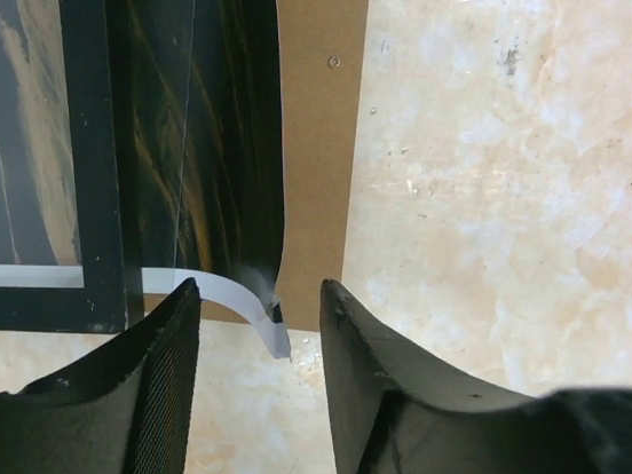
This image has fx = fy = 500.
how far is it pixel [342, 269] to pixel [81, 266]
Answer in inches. about 4.7 inches
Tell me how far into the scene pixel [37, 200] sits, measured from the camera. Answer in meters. about 0.228 meters
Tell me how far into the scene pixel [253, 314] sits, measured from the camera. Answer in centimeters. about 23.8 centimeters
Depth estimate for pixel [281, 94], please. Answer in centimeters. about 21.9 centimeters
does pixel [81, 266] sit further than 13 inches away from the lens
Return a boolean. false
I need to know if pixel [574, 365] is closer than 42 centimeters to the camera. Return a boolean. true
